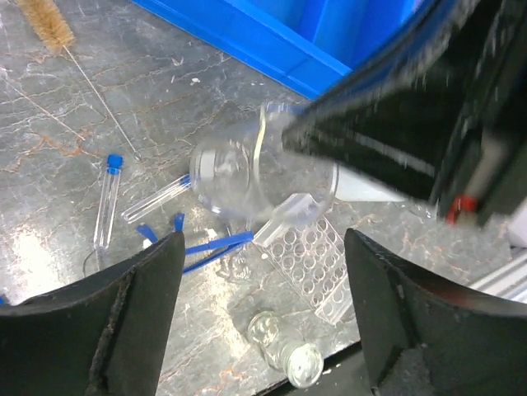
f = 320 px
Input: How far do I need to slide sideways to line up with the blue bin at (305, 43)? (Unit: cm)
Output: right: 3.5 cm
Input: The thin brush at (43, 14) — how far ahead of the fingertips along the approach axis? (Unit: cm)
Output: 20.6 cm
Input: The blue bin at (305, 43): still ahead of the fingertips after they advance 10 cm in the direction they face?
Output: yes
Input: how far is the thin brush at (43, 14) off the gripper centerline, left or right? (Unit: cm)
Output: left: 18.4 cm
